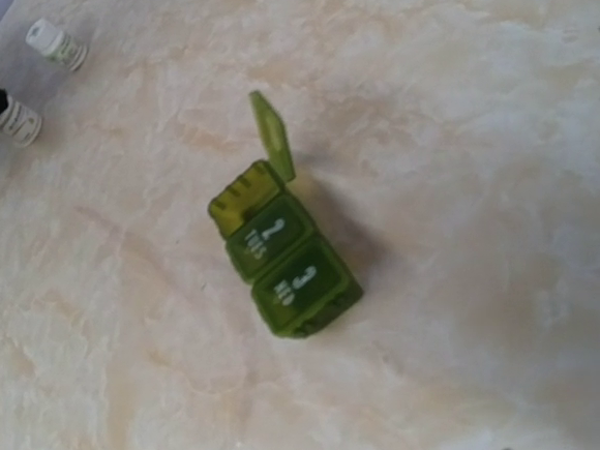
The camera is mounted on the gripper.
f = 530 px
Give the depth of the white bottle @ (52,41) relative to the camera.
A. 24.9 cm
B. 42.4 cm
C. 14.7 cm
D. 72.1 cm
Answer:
B. 42.4 cm
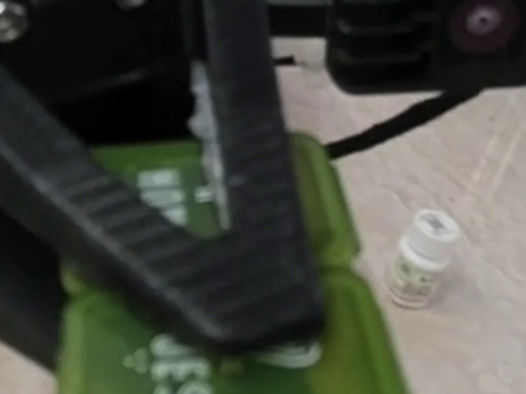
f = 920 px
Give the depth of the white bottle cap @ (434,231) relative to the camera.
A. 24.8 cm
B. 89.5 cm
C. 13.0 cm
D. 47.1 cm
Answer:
D. 47.1 cm
